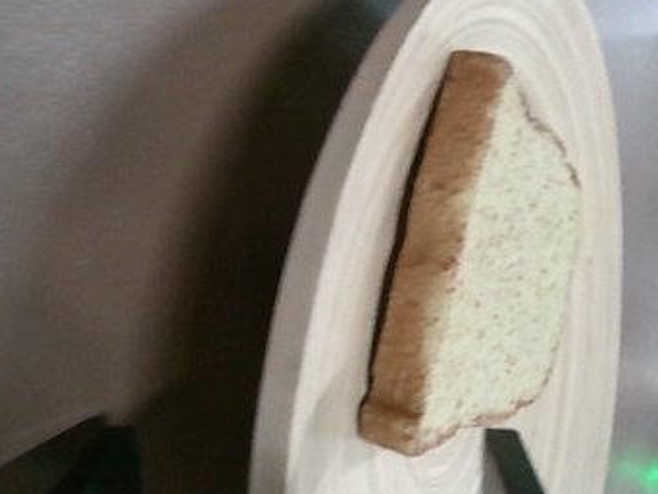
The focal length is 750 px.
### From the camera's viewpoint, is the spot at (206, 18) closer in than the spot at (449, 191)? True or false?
True

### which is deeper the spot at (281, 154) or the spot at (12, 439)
The spot at (281, 154) is the more distant one.

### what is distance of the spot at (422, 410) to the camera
It's 210 millimeters away.

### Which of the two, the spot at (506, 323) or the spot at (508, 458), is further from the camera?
The more distant is the spot at (506, 323).

